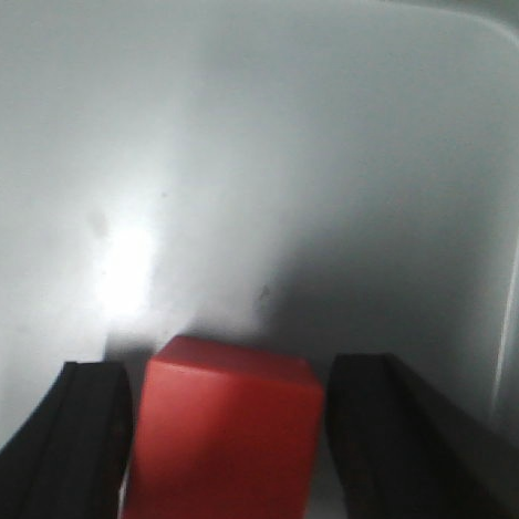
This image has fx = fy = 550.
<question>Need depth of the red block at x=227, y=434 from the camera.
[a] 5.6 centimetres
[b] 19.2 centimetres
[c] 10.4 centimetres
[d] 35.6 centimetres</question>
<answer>[c] 10.4 centimetres</answer>
